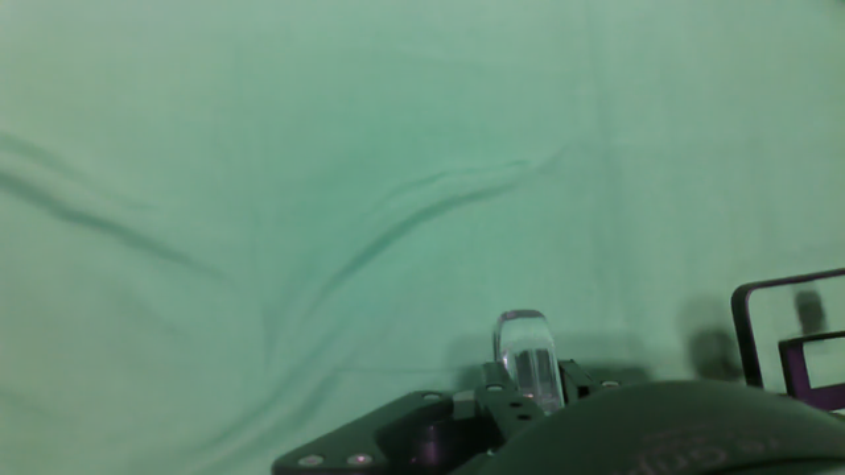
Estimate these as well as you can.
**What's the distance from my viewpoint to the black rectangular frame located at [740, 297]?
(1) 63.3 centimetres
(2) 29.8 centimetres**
(2)

